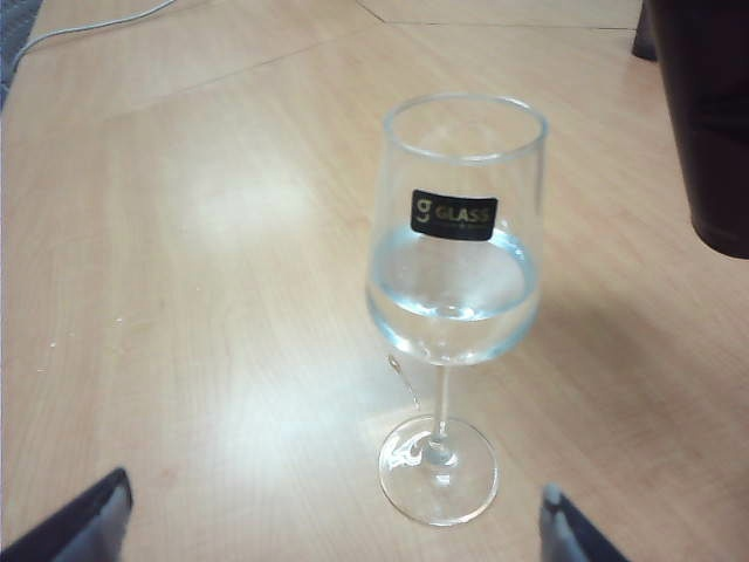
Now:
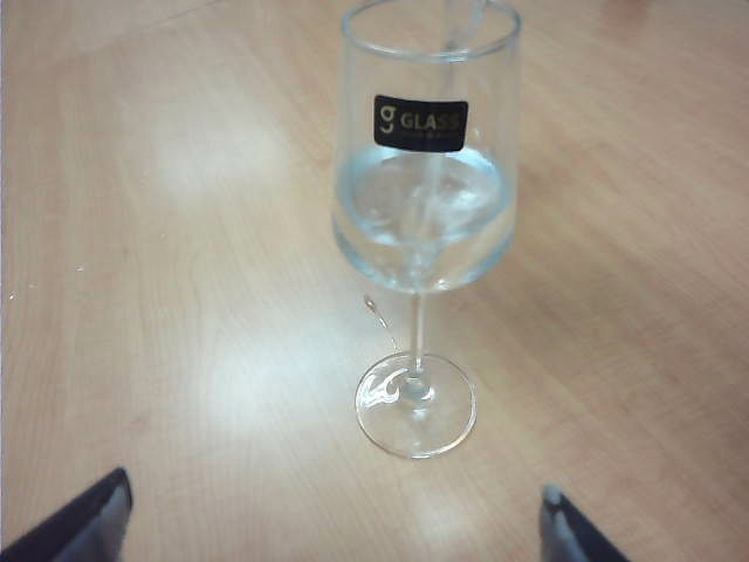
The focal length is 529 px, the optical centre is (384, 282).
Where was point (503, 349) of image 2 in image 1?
[526, 416]
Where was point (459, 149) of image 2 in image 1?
[488, 238]
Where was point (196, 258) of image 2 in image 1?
[228, 312]
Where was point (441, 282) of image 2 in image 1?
[468, 357]
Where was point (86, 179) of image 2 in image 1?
[128, 232]
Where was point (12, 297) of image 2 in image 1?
[53, 345]
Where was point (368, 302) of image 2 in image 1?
[392, 362]
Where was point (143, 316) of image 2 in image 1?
[176, 368]
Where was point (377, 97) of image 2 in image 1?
[415, 192]
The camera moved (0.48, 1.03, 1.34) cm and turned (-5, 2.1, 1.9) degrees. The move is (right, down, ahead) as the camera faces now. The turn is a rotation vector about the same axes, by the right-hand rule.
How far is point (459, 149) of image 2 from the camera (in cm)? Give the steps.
Same point in image 1: (488, 238)
Lens distortion: small
Corrected for the turn = (488, 238) rotated by (5, -2.1, -1.9) degrees = (467, 188)
Parallax in y = 188 - 149 = 39 px
Pixels from centre = 188 - 282 = -94 px
Depth = (focal length * move down - pixels from centre * move ahead) / parallax = (529 * 1.03 - (-94) * 1.34) / 39 = (544.87 - (-125.96)) / 39 = 670.83 / 39 = 17.2 cm
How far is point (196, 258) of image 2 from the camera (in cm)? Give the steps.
Same point in image 1: (228, 312)
Lens distortion: small
Corrected for the turn = (228, 312) rotated by (5, -2.1, -1.9) degrees = (207, 271)
Parallax in y = 271 - 258 = 13 px
Pixels from centre = 271 - 282 = -11 px
Depth = (focal length * move down - pixels from centre * move ahead) / parallax = (529 * 1.03 - (-11) * 1.34) / 13 = (544.87 - (-14.74)) / 13 = 559.61 / 13 = 43.0 cm
